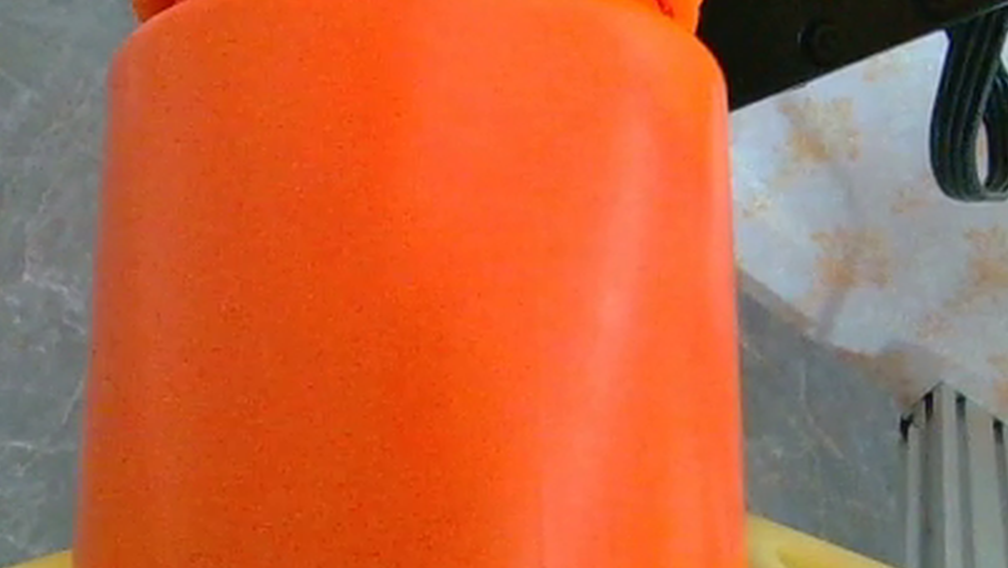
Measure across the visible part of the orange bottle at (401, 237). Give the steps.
Physical size ≈ 4.5 cm
Edges: (101, 237), (729, 237)
Size in pixels = 729 − 101 = 628 px
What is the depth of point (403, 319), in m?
0.059
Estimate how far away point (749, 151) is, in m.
0.673
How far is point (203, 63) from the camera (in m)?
0.065
